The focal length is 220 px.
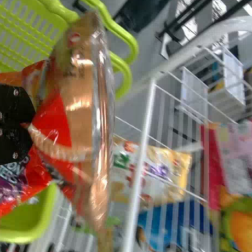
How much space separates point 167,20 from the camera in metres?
2.480

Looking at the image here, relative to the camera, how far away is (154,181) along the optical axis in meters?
0.540

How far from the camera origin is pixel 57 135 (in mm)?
128

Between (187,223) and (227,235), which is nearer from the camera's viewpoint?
(227,235)

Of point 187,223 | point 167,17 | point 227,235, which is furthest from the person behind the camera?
point 167,17

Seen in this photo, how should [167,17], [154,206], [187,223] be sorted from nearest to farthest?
[187,223] < [154,206] < [167,17]

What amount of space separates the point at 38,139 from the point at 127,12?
2000 mm

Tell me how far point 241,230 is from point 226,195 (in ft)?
0.165

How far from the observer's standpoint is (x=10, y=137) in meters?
0.132

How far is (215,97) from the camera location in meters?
1.713

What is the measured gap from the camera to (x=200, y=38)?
32.4cm

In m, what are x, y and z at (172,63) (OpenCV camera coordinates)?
(0.078, -0.104, 0.366)

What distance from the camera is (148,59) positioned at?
2.113 meters

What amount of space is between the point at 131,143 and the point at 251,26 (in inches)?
14.73

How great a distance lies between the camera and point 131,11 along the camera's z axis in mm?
1852

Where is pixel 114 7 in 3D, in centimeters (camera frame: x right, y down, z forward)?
(-10.7, -108.0, 192.9)

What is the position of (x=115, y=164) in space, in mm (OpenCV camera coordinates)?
(-28, 100, 550)

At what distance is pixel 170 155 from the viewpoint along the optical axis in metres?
0.589

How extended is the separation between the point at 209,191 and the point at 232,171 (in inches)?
2.02

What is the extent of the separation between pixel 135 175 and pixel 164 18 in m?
2.580

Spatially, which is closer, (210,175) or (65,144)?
(65,144)

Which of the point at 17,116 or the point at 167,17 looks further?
the point at 167,17

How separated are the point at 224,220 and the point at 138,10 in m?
1.909
